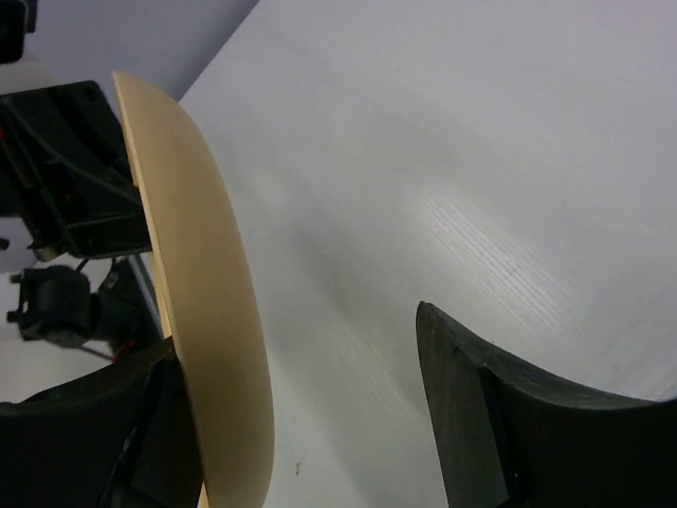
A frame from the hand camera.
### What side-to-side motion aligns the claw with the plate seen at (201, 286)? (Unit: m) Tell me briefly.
0.029 m left or so.

